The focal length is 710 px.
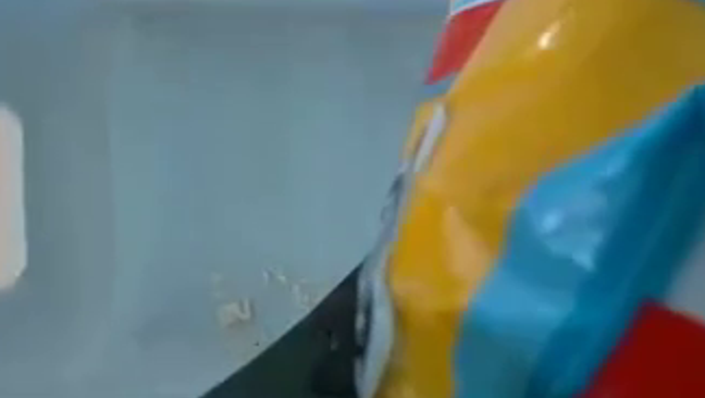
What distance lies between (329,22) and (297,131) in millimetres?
43

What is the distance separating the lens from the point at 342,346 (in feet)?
0.231

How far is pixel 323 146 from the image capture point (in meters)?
0.270

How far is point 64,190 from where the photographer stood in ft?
0.970

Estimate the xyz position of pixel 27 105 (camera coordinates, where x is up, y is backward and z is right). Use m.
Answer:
(0.038, -0.293, -0.127)

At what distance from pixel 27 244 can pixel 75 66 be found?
2.96 inches

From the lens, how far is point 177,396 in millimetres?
296

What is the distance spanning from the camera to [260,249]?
0.280 meters

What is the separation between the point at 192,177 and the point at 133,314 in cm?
6.1

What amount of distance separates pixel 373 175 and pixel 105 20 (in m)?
0.120

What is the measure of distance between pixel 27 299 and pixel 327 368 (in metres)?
0.271

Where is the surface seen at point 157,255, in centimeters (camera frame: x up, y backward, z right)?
(-2.2, -29.0, -7.5)

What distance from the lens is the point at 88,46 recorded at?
0.933 feet

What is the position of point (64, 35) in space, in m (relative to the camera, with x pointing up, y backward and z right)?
(0.064, -0.285, -0.111)

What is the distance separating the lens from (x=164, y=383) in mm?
297

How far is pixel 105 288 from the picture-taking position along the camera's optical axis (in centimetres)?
29.8

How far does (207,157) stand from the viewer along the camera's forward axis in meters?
0.280
